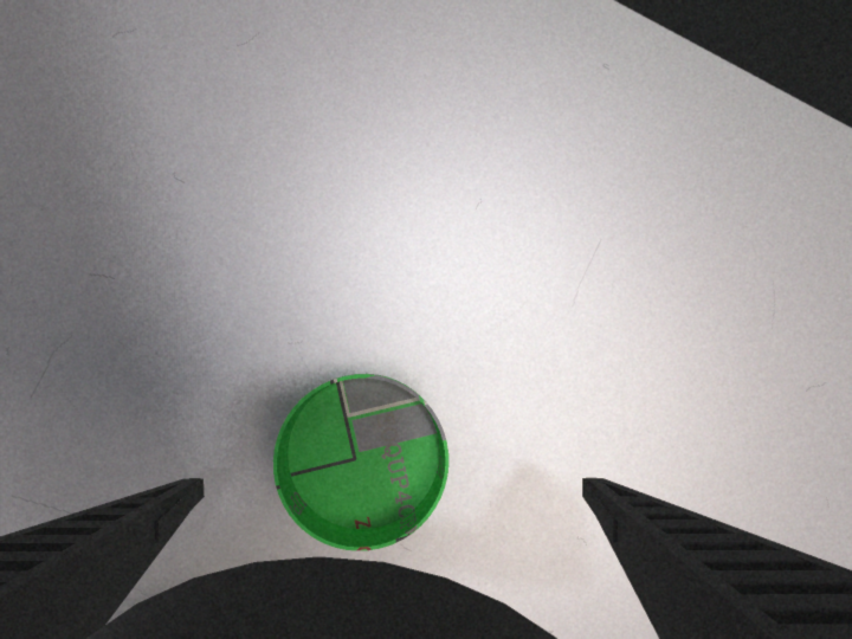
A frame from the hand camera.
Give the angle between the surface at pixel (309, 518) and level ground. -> 87°
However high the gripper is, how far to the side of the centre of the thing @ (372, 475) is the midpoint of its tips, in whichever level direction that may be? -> 1.0 cm
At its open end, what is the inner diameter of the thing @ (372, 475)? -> 5.6 cm
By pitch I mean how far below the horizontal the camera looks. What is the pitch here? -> 86°
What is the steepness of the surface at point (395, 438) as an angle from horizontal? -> 0°
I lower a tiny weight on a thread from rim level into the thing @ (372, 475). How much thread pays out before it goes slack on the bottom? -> 1.4 cm
